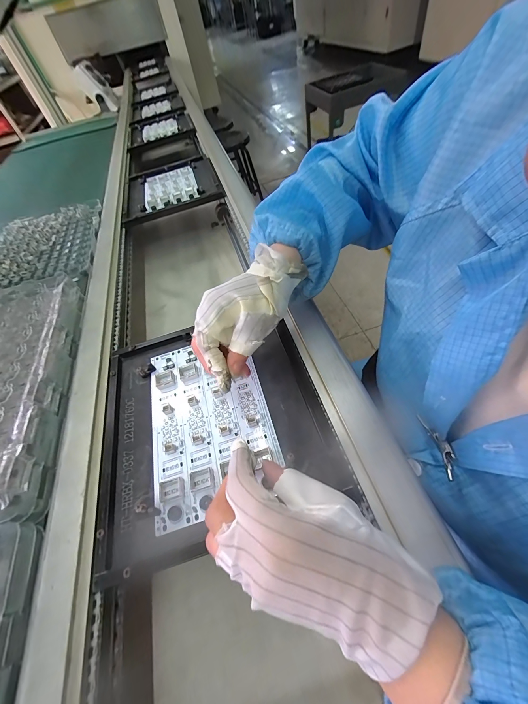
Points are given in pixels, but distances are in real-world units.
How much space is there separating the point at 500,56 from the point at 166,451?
40.6 centimetres

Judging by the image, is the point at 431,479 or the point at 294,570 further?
the point at 431,479

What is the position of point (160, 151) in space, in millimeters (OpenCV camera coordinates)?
(-430, -836, 1179)

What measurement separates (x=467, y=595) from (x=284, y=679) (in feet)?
0.660

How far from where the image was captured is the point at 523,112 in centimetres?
17.4

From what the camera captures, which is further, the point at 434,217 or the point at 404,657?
the point at 434,217

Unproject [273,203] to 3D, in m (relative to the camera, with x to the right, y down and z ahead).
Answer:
(0.011, -0.162, 0.308)

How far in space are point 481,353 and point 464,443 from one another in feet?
0.280

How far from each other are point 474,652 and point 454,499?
15.9 cm

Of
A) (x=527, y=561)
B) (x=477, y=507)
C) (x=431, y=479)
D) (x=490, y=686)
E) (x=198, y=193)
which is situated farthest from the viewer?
(x=198, y=193)

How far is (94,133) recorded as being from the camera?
1.174 metres

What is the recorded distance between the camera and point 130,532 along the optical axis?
0.258 metres

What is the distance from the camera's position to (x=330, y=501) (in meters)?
0.173

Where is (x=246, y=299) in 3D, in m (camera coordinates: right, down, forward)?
(-0.016, -0.049, 0.263)

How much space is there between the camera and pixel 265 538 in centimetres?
15.6

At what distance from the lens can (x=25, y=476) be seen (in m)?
0.269

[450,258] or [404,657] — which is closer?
[404,657]

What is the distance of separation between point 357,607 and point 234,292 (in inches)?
9.20

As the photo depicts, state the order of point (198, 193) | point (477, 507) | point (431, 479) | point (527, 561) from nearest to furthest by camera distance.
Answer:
point (527, 561) < point (477, 507) < point (431, 479) < point (198, 193)

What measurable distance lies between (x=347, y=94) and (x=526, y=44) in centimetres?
186.9

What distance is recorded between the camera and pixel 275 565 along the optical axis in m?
0.149

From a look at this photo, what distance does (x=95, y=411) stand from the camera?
0.332 meters

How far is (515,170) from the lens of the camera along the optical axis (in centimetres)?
17.1
